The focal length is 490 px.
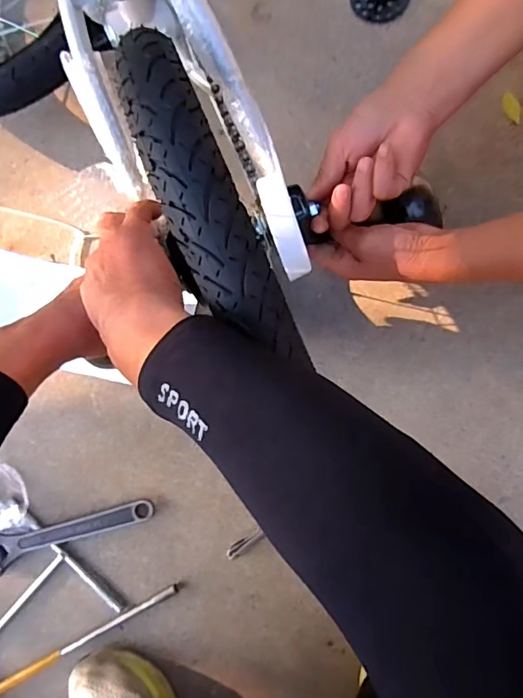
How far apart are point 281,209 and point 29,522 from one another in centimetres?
48.9

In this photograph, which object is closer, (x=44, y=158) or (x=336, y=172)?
(x=336, y=172)

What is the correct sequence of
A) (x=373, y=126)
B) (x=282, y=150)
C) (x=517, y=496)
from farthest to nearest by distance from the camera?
(x=282, y=150), (x=517, y=496), (x=373, y=126)

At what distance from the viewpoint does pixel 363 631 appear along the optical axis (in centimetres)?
17.2

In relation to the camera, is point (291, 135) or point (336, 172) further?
point (291, 135)

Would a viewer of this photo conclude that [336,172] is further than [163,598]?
No

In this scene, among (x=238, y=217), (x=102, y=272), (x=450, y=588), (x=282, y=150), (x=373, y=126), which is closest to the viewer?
(x=450, y=588)

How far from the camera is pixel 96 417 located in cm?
63.2

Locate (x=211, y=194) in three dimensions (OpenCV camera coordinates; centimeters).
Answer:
(-2.7, -8.7, 27.7)

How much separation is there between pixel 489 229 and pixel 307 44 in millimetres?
415

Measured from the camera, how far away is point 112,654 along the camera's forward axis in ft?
1.901

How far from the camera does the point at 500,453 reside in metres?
0.557

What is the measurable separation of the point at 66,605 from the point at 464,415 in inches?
21.01

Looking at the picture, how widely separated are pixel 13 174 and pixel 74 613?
0.575 metres

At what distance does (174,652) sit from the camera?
585 millimetres

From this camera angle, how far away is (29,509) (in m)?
0.615

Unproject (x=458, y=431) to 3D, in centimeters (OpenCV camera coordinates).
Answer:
(23.3, 9.8, 55.8)

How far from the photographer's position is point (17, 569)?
2.015 feet

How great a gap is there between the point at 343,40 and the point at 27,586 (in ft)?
2.606

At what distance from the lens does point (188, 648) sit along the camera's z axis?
1.918ft

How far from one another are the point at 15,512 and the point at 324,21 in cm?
73.7

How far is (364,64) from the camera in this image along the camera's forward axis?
0.621 metres

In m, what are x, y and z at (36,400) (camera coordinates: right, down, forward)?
(-0.282, 0.065, 0.637)
